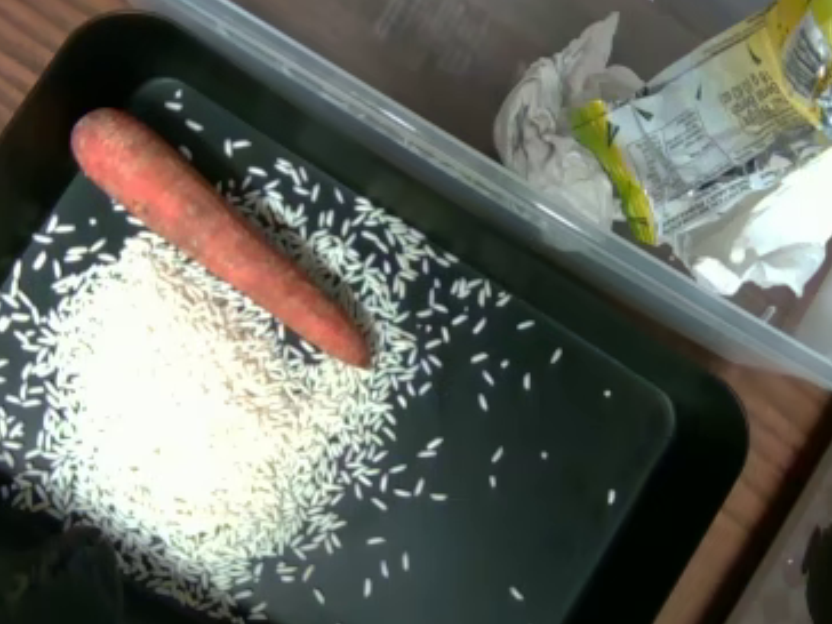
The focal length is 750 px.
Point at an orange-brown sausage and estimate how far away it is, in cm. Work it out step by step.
Pixel: (216, 232)
Endpoints: (80, 119), (369, 365)
Size in the image = √((369 - 80)² + (365 - 119)²) = 380 px
Physical size ≈ 13.1 cm
Depth = focal length · physical size / size in the image = 750 · 13.1 / 380 = 25.9 cm
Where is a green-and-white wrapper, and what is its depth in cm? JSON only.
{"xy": [725, 106], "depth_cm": 25.9}
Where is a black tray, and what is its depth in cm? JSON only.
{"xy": [638, 458], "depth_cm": 30.2}
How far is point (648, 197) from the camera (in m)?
0.25
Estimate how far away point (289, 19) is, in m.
0.28
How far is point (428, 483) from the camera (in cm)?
29.0
